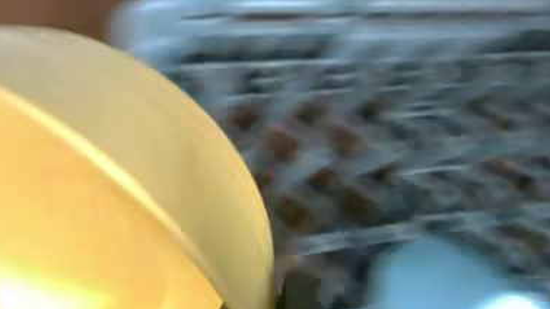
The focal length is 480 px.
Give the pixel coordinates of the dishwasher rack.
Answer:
(464, 150)

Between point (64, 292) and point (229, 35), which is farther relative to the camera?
point (229, 35)

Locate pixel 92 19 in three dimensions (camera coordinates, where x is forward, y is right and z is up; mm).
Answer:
(394, -156, 116)

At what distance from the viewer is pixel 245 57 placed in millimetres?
367

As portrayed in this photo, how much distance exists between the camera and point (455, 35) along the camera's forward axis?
15.46 inches

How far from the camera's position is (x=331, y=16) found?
359 mm

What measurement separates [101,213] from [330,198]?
257 mm

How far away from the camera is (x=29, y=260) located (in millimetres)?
132

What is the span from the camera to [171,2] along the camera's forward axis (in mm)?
309

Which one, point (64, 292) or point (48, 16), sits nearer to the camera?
point (64, 292)

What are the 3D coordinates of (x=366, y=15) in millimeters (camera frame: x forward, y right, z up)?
(363, 72, 109)

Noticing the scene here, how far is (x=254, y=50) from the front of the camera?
367 millimetres

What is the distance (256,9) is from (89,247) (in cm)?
24.5

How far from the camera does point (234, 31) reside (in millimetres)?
349

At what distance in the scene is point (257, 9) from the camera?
0.334 metres

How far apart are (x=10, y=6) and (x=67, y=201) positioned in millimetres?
327

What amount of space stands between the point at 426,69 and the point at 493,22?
69 mm
